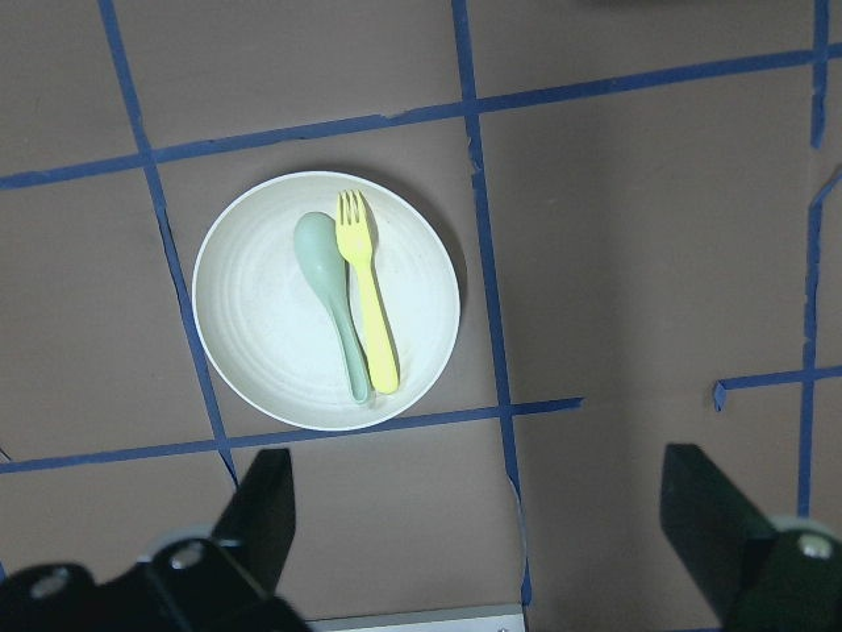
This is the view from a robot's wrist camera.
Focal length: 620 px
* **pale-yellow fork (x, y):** x=367, y=310
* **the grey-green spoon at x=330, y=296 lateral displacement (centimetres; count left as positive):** 9.4
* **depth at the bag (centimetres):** Not in frame.
